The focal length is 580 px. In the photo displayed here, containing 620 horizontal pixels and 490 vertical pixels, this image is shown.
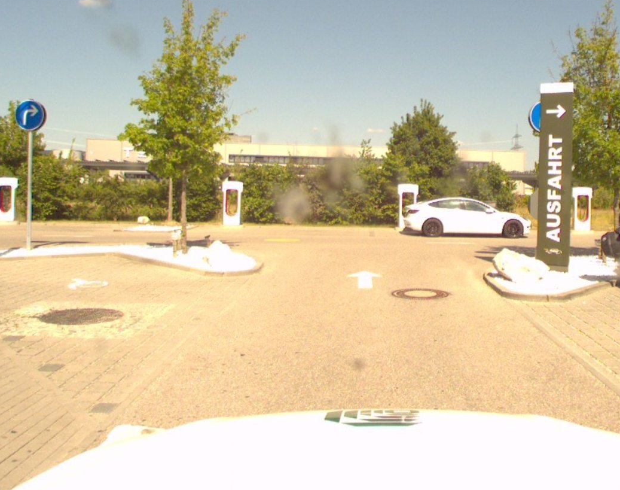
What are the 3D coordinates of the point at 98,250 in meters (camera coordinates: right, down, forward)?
(-4.41, 0.07, 12.85)

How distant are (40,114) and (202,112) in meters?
3.40

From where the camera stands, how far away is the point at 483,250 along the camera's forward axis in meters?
13.3

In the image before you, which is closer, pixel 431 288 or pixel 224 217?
pixel 431 288

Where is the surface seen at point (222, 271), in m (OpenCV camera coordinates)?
(-1.39, 0.40, 9.69)

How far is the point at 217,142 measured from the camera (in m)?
10.9

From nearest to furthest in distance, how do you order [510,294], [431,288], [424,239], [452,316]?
[452,316] < [510,294] < [431,288] < [424,239]

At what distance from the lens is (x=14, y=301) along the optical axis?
26.0 ft

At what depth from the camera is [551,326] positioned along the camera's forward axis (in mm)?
6006

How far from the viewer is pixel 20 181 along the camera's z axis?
26.3 m

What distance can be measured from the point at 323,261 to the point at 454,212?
10462 millimetres

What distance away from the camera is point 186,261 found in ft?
35.8

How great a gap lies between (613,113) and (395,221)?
52.3 ft

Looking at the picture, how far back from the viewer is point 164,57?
11104 mm

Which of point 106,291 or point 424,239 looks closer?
point 106,291

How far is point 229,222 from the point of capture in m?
23.4

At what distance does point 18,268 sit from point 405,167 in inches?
678

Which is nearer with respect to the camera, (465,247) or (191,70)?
(191,70)

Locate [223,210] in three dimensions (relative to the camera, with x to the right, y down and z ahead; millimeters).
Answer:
(-4015, -1662, 27953)

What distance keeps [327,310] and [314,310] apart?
0.16m

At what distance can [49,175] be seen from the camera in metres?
26.4

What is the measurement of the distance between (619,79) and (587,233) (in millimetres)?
13041

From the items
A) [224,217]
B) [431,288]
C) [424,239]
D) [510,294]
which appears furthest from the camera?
[224,217]
